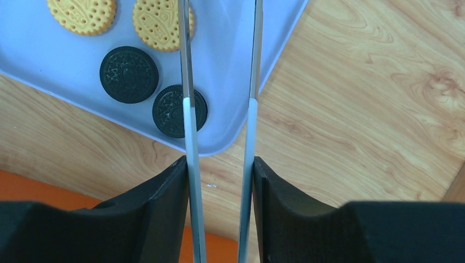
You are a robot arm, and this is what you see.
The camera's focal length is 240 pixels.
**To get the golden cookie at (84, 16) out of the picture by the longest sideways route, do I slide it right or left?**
Right.

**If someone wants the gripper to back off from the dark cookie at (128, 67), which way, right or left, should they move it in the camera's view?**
Right.

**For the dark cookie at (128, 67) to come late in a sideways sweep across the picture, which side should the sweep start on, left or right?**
Right.

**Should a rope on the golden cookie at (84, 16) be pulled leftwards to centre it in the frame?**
No.

